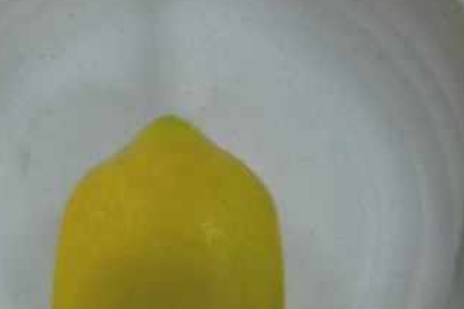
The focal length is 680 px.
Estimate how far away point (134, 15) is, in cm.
19.3
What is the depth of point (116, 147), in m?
0.200
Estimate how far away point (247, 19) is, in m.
0.192
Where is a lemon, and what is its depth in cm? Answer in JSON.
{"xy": [171, 298], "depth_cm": 14.6}
